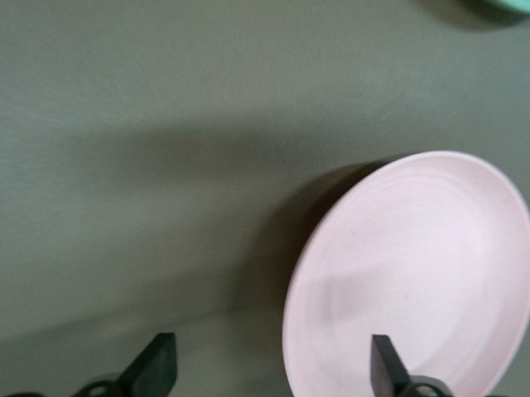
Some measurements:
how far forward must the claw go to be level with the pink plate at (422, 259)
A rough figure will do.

It's 4 inches.

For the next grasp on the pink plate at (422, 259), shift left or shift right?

Right, that's it.

